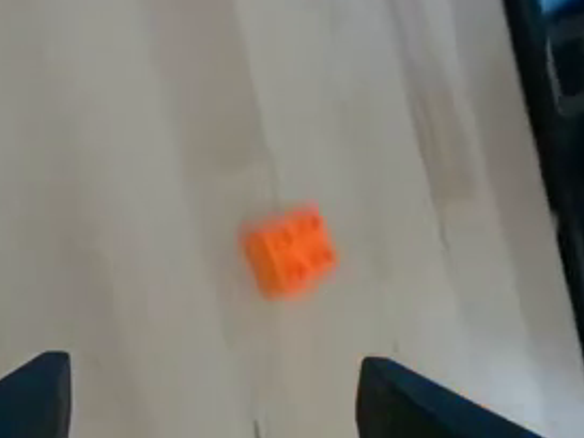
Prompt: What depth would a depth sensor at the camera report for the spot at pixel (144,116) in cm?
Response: 29.6 centimetres.

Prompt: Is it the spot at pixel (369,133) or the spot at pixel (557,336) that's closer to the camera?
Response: The spot at pixel (369,133).

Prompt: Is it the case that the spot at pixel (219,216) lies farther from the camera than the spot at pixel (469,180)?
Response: Nope.

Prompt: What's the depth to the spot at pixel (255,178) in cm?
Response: 32.5 centimetres.

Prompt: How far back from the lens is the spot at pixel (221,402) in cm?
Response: 30.0 centimetres.

